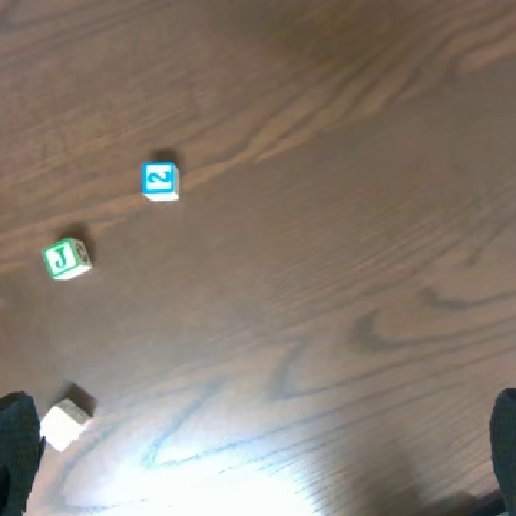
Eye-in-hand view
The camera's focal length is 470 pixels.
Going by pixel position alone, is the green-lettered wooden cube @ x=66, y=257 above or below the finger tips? above
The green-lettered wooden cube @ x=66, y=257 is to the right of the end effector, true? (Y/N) N
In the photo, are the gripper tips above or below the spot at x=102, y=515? above
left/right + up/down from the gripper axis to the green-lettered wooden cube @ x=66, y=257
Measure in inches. 7.0 in left / 4.2 in down
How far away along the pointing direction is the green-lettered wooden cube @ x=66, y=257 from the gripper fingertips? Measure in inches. 12.4 in
